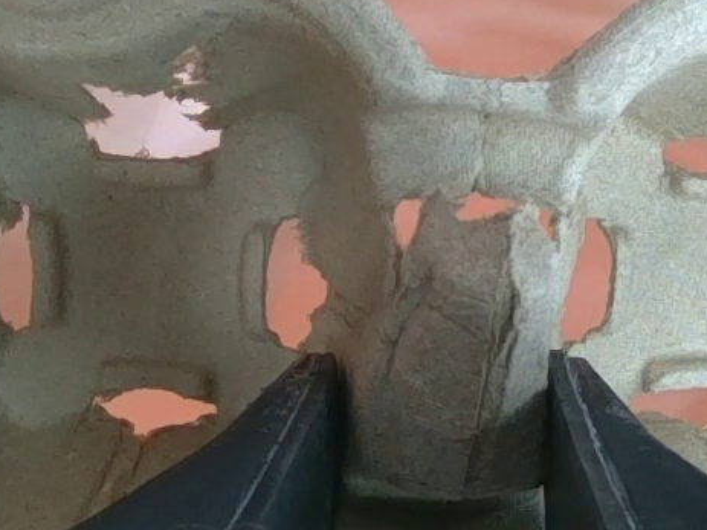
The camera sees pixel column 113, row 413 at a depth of 6.6 inches.
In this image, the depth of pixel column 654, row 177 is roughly 6.1 inches.
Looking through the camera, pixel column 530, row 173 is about 4.6 inches away.
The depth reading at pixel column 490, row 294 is 4.6 inches.
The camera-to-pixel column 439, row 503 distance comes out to 5.2 inches.
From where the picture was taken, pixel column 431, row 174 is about 4.7 inches away.
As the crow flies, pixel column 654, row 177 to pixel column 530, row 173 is 1.8 inches.
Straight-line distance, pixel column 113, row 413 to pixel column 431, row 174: 3.1 inches.
